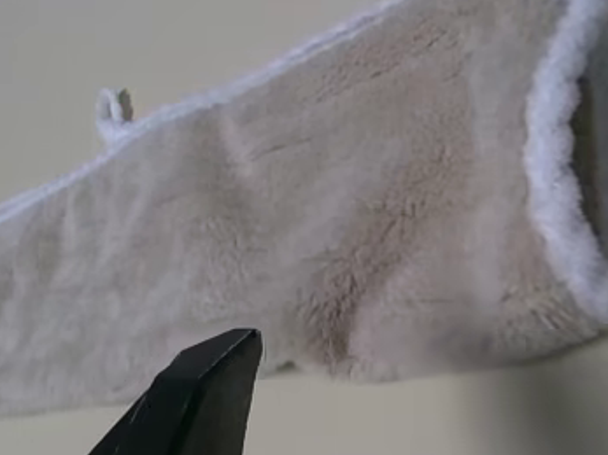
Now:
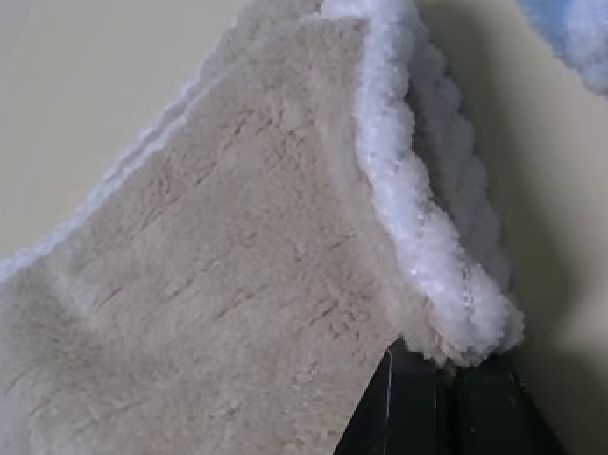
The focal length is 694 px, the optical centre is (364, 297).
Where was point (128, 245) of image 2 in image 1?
[301, 114]
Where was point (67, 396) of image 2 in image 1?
[219, 225]
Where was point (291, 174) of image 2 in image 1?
[463, 88]
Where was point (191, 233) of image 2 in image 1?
[361, 117]
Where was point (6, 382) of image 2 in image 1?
[166, 202]
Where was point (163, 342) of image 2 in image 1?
[314, 201]
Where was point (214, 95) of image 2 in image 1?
[412, 4]
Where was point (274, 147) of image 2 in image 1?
[454, 62]
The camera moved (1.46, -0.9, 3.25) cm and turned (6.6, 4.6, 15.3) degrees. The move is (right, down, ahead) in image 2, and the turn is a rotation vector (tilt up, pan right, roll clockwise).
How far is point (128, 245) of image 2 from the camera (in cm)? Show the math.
Match in image 1: (301, 114)
Lens distortion: small
Without the rotation = (301, 114) rotated by (-6.6, -4.6, -15.3) degrees = (212, 225)
Shift in x = 212 - 128 = 84 px
Pixels from centre = 212 - 364 = -152 px
Depth = (focal length * move right - pixels from centre * move ahead) / shift = (694 * 1.46 - (-152) * 3.25) / 84 = (1013.24 - (-494)) / 84 = 1507.24 / 84 = 17.9 cm
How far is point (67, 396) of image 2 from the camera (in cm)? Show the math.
Match in image 1: (219, 225)
Lens distortion: small
Without the rotation = (219, 225) rotated by (-6.6, -4.6, -15.3) degrees = (157, 353)
Shift in x = 157 - 67 = 90 px
Pixels from centre = 157 - 364 = -207 px
Depth = (focal length * move right - pixels from centre * move ahead) / shift = (694 * 1.46 - (-207) * 3.25) / 90 = (1013.24 - (-672.75)) / 90 = 1685.99 / 90 = 18.7 cm
